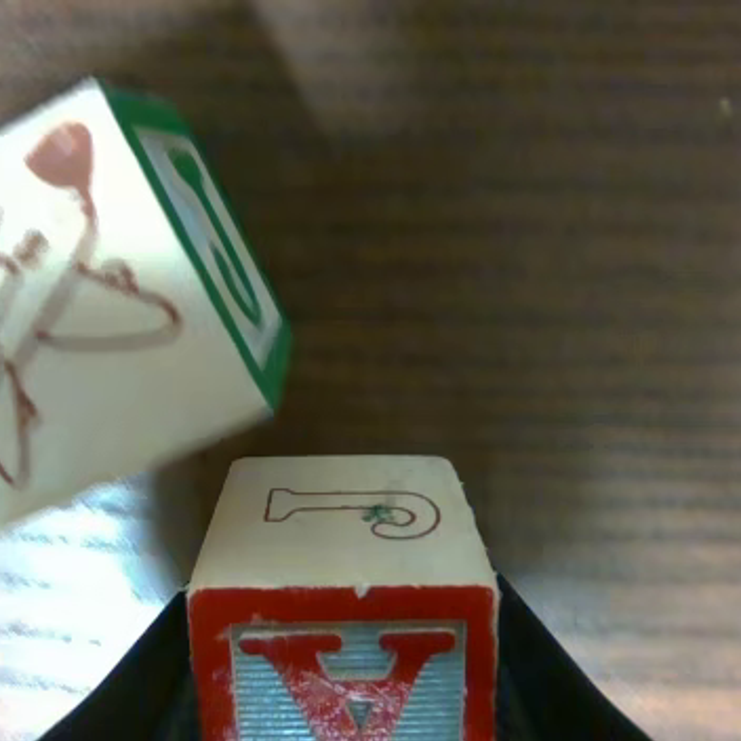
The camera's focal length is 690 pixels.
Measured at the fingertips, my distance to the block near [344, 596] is 0.03 metres.
